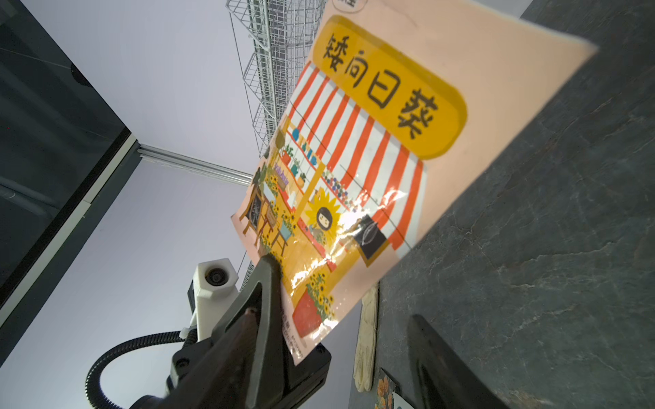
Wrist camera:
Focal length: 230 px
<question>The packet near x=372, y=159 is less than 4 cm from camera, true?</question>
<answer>no</answer>
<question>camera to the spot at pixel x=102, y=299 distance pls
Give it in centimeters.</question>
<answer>Roughly 69.0 cm.</answer>
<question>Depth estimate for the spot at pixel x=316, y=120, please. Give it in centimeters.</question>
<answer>The camera is 11.4 cm from the spot at pixel x=316, y=120.</answer>
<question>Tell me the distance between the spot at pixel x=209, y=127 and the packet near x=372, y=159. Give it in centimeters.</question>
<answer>roughly 74.6 cm</answer>
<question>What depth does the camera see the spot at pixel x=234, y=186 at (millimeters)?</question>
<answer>It's 874 mm away.</answer>
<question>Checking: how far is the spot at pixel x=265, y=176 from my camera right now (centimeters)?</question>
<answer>Close to 14.8 cm.</answer>
